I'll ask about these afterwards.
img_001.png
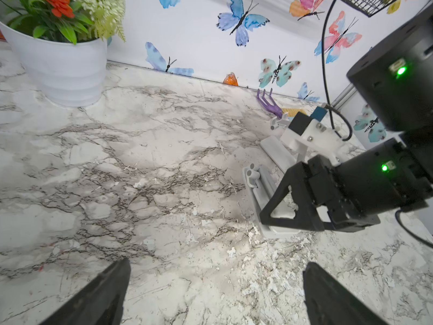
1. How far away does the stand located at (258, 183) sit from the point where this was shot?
9.9 in
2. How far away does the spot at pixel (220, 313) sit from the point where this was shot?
9.4 in
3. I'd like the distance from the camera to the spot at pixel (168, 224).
10.9 in
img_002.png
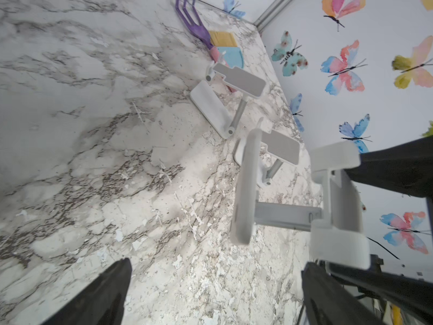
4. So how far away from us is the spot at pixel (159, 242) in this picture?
9.2 in
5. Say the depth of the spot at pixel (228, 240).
12.4 in
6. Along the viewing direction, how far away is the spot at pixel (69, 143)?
7.8 in
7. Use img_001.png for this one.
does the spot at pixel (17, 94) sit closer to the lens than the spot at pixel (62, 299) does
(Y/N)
N
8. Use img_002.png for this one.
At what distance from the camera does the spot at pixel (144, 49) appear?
11.9 in
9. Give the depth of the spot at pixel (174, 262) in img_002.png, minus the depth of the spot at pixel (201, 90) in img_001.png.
-10.2 in
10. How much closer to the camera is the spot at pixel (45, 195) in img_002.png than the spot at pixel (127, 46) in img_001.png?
10.8 in
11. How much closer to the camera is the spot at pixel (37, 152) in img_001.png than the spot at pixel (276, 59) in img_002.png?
18.7 in
